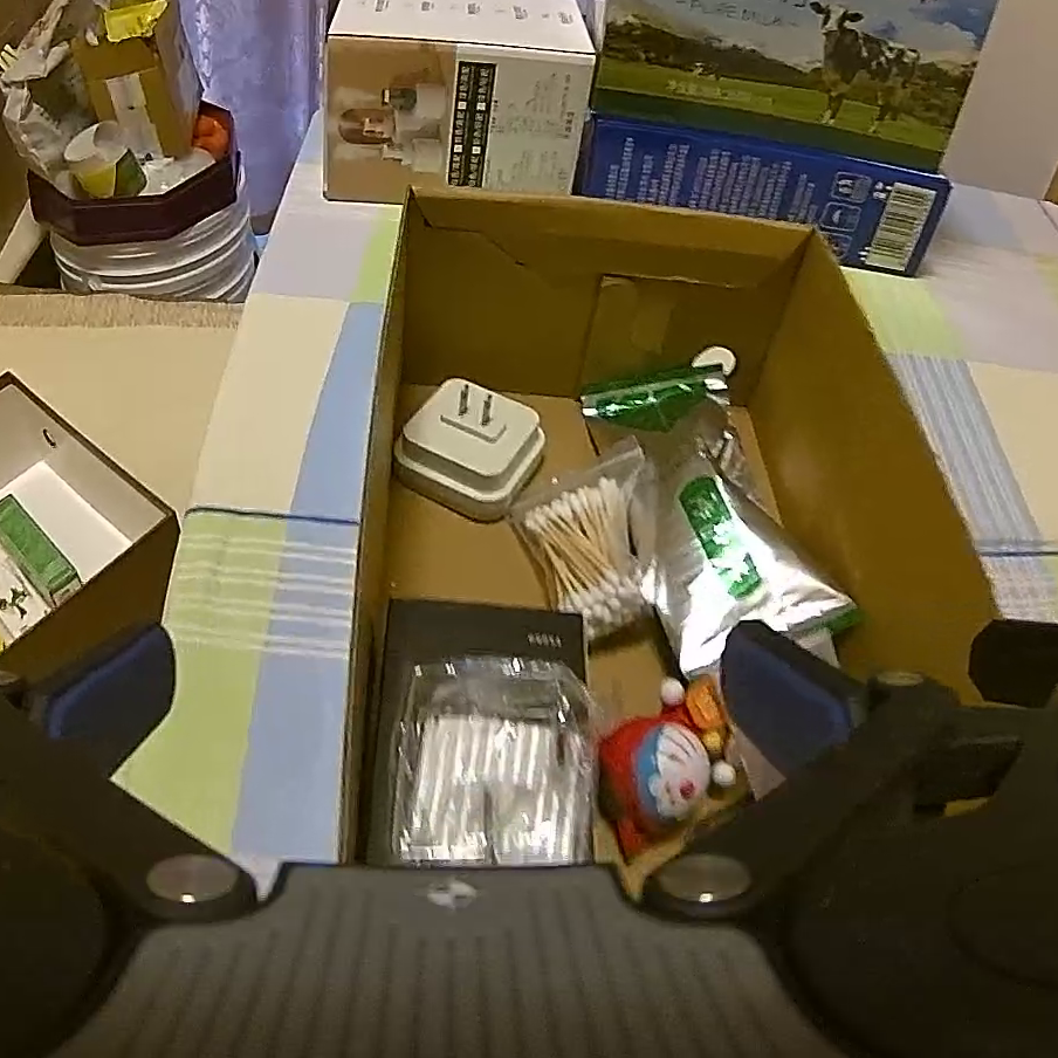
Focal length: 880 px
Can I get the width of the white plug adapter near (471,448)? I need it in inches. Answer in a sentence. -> The white plug adapter near (471,448) is approximately 2.6 inches in width.
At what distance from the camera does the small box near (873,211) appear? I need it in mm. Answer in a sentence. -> The camera is separated from the small box near (873,211) by 594 millimeters.
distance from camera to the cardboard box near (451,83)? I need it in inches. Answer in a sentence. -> The distance between the lens and the cardboard box near (451,83) is 22.2 inches.
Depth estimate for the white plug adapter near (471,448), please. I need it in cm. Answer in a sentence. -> The white plug adapter near (471,448) appears at a camera distance of 42.5 centimeters.
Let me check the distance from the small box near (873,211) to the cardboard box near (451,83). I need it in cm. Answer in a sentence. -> The distance separating the small box near (873,211) and the cardboard box near (451,83) is roughly 32.8 centimeters.
